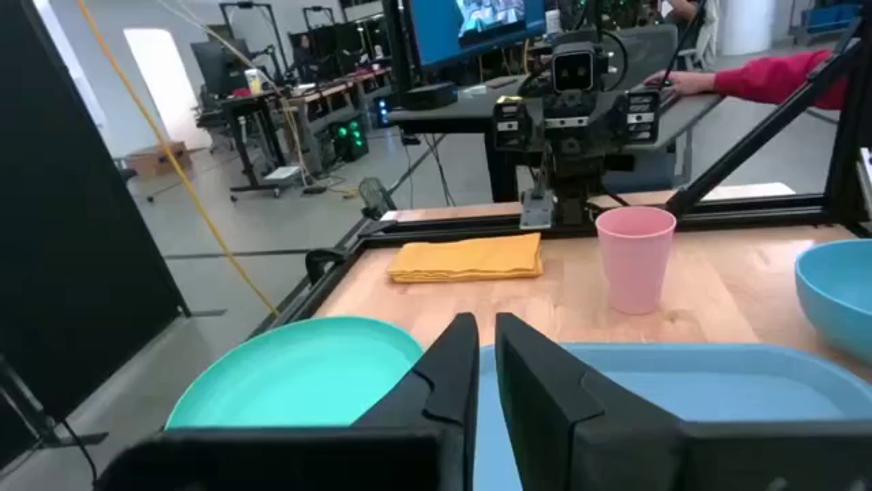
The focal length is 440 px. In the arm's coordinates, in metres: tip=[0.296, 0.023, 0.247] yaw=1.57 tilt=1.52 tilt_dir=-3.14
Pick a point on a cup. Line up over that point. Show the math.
Cup: pixel (634, 247)
Going straight down, the gripper lands: below the image
Offset right in the image ≈ 0.174 m
Offset up in the image ≈ 0.333 m
Image right, in the arm's axes = (cos(yaw), sin(yaw)) = (cos(1.57), sin(1.57)) = (0.001, 1.000)
Image up, in the arm's axes = (-sin(yaw), cos(yaw)) = (-1.000, 0.001)
Move = offset right × image right + offset up × image up = 0.174 × (0.001, 1.000) + 0.333 × (-1.000, 0.001) = (-0.333, 0.174) m
Target = tip + move = (0.296, 0.023) + (-0.333, 0.174) = (-0.037, 0.197) m
Length of the move = √((-0.333)² + 0.174²) = 0.376 m
Lined up before the move (within 0.02 m)? 0.376 ≥ 0.02, so no
